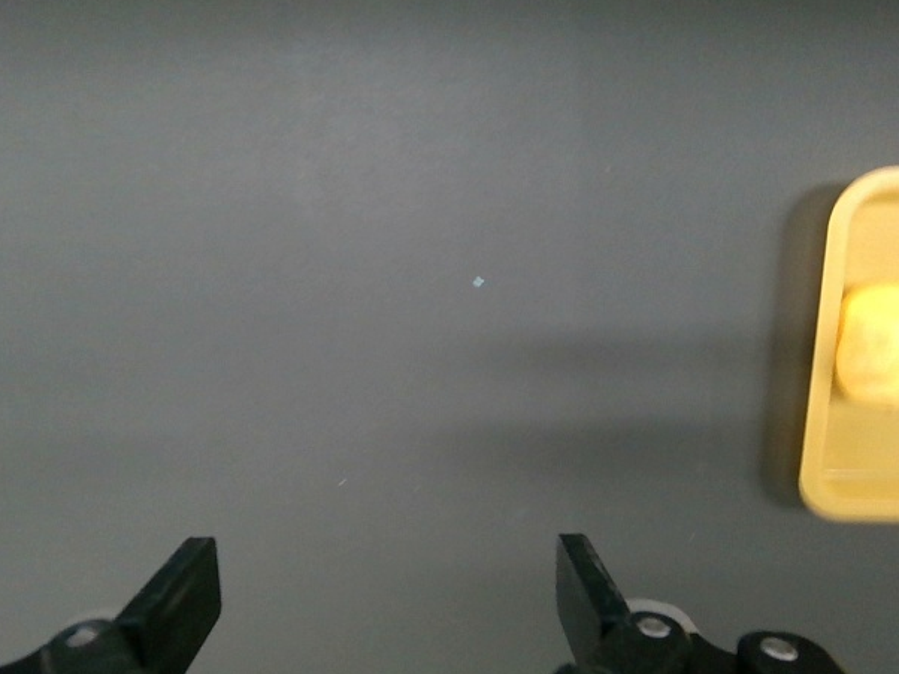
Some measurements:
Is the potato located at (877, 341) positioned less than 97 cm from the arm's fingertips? yes
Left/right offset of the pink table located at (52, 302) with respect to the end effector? There isn't a pink table in this view.
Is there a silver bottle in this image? no
